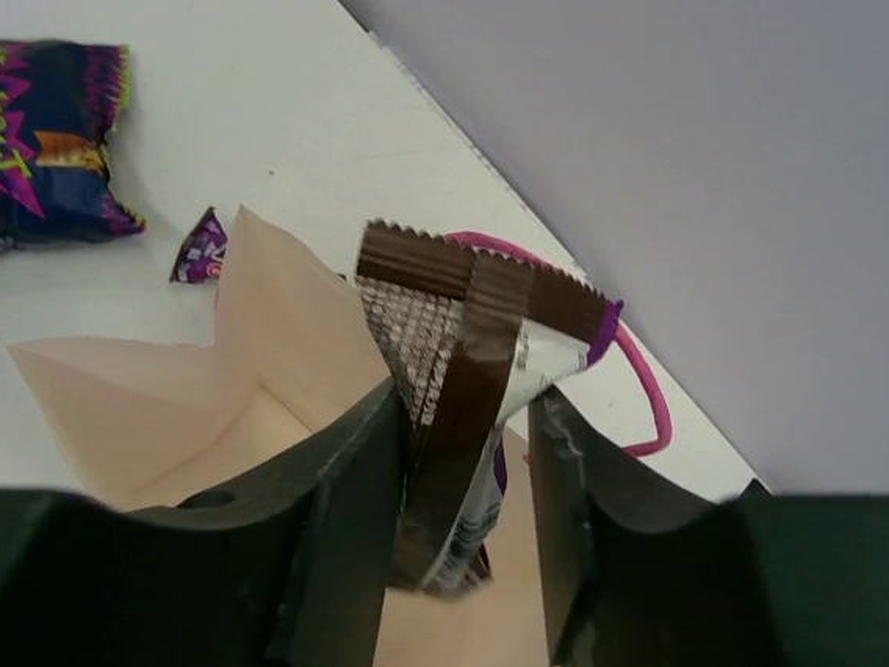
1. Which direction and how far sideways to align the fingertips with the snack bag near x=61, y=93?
Around 29.7 centimetres to the left.
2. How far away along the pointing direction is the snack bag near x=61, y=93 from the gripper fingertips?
That'd be 30.6 centimetres.
